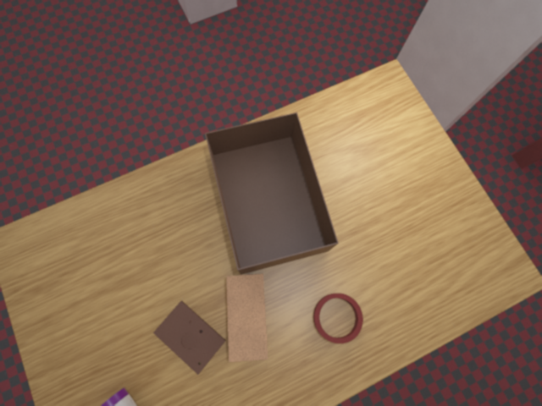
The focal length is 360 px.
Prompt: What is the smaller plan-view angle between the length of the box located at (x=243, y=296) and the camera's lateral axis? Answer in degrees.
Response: 86°.

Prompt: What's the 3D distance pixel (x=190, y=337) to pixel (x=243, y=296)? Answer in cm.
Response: 13.9 centimeters.

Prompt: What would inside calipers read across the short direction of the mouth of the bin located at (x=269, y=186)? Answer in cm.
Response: 18.7 centimeters.

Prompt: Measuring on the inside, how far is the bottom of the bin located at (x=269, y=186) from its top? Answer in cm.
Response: 10.7 centimeters.

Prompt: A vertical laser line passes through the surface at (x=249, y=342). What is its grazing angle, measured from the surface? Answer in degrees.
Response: 90°.

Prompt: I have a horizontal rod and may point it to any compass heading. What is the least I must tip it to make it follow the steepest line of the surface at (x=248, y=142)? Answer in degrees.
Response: 89°.

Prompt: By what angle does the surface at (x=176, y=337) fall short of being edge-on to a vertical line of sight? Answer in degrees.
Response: 89°.

